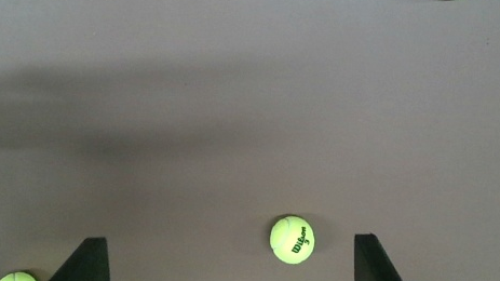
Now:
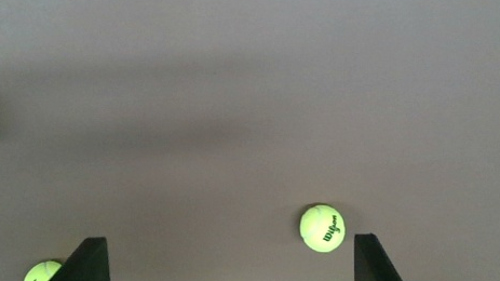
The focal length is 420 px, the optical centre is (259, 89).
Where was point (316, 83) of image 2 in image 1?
[286, 95]
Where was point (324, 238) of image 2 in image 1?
[293, 249]
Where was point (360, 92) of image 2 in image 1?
[329, 104]
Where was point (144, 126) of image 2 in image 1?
[114, 137]
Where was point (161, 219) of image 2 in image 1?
[132, 230]
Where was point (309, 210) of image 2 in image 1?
[279, 221]
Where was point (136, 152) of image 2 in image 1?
[107, 163]
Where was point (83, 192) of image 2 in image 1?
[54, 203]
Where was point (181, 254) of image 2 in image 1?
[153, 265]
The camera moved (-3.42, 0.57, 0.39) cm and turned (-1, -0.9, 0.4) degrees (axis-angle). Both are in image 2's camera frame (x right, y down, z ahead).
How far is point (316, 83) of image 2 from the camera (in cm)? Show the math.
Match in image 1: (286, 95)
Lens distortion: small
Without the rotation = (286, 95) rotated by (1, 0.9, -0.4) degrees = (293, 87)
Disparity in x = 293 − 316 = -23 px
Pixels from centre = 293 − 259 = 34 px
Depth = (focal length × move right − pixels from centre × move ahead) ÷ disparity = (420 × (-3.42) − 34 × 0.39) ÷ (-23) = (-1436.4 − 13.26) ÷ (-23) = -1449.66 ÷ (-23) = 63.0 cm
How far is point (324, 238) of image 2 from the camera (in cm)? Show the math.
Match in image 1: (293, 249)
Lens distortion: small
Without the rotation = (293, 249) rotated by (1, 0.9, -0.4) degrees = (300, 241)
Disparity in x = 300 − 324 = -24 px
Pixels from centre = 300 − 259 = 41 px
Depth = (focal length × move right − pixels from centre × move ahead) ÷ disparity = (420 × (-3.42) − 41 × 0.39) ÷ (-24) = (-1436.4 − 15.99) ÷ (-24) = -1452.39 ÷ (-24) = 60.5 cm
